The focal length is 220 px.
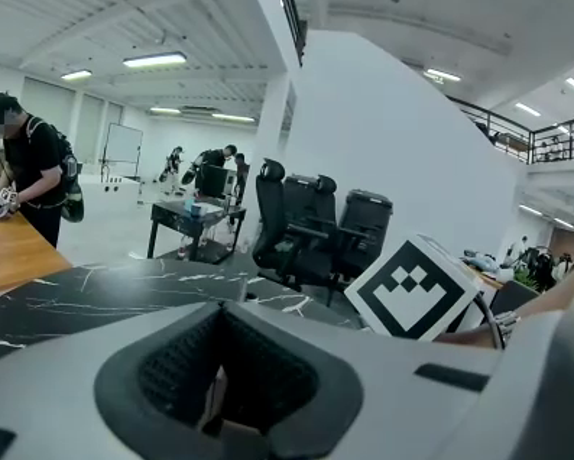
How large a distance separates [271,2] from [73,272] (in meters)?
2.174

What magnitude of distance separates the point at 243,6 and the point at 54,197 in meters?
2.084

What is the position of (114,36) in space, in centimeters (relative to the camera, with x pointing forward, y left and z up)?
(165.9, 219.0, 267.3)

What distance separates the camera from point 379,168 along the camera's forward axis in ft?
11.745

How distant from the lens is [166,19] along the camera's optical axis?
1483mm

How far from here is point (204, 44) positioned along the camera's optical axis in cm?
202.4

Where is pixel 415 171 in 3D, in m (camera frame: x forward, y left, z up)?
(3.569, -2.197, 0.903)

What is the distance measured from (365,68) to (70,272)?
455.8 centimetres

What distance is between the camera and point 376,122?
3453 mm

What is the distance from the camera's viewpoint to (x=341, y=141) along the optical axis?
11.540 ft

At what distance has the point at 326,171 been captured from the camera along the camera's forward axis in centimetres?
360.7

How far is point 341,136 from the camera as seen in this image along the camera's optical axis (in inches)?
138.04

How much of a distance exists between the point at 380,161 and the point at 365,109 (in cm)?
90.2

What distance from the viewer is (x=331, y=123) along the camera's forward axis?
3.466m

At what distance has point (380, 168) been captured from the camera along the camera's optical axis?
3.580 m

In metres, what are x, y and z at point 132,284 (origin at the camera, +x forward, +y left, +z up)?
(0.442, 0.364, -0.147)
